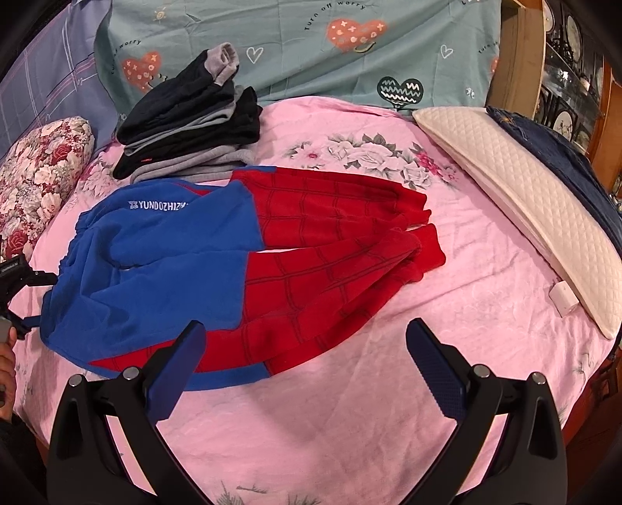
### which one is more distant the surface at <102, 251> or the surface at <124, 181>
the surface at <124, 181>

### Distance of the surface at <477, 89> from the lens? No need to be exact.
0.48 meters

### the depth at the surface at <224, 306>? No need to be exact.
0.22 meters

